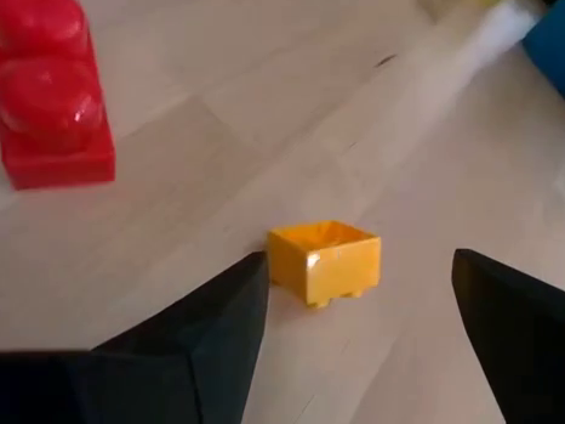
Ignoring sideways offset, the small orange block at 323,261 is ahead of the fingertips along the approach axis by 2.5 centimeters.
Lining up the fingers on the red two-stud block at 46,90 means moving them 9.2 centimeters left and 4.6 centimeters up.
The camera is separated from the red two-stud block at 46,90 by 11.8 centimeters.
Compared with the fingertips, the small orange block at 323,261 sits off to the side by 0.8 centimeters left.
